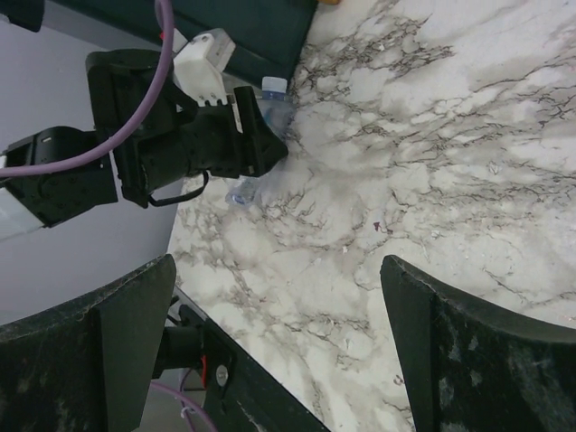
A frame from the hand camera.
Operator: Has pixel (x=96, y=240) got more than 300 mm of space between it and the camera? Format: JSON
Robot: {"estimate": true}
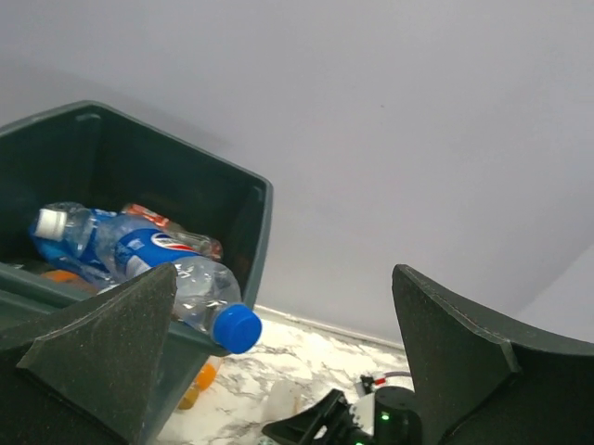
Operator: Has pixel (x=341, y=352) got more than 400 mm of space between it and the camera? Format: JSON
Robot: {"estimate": true}
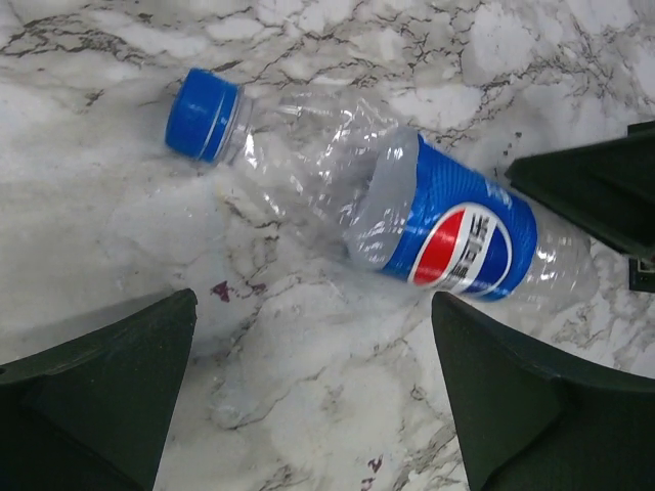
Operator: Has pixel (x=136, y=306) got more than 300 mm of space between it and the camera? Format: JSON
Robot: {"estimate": false}
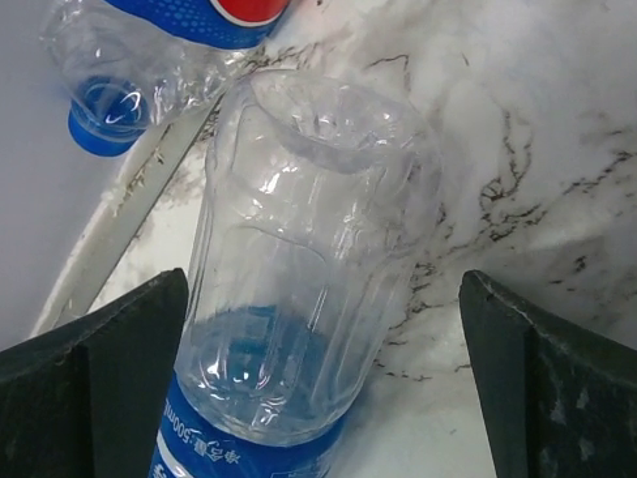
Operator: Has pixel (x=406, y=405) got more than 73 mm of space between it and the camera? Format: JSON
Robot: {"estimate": true}
